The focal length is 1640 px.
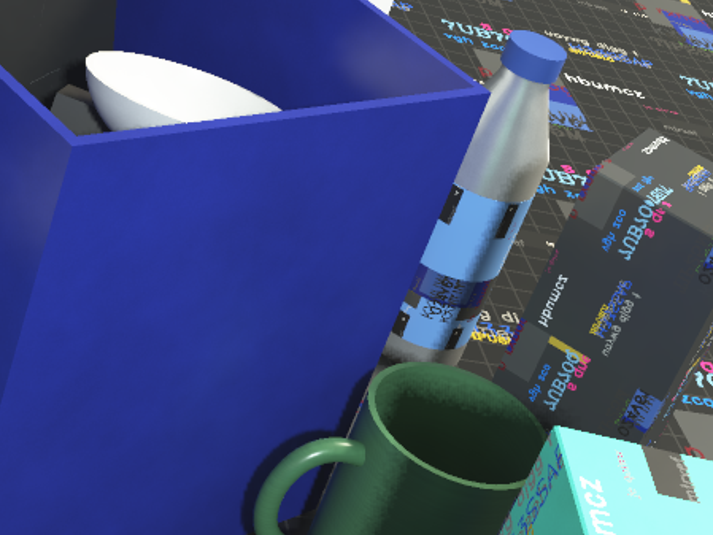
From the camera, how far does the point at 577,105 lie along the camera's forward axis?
4.100ft

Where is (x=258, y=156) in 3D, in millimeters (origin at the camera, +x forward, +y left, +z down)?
(561, 34, -38)

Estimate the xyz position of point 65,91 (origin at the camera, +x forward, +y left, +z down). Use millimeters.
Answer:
(668, 118, -71)

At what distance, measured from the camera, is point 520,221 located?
2.747 ft

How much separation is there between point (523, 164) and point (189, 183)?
30.0 cm

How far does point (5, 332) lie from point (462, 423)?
9.60 inches

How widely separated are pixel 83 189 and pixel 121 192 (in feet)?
0.054

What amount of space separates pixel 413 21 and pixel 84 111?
0.655 meters

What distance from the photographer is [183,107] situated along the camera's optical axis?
67.5cm

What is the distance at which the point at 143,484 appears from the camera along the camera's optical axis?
2.084ft

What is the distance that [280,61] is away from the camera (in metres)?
0.709

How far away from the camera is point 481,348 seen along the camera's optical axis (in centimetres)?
91.0

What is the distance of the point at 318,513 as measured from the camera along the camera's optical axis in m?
0.696

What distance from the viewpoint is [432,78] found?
0.650 metres
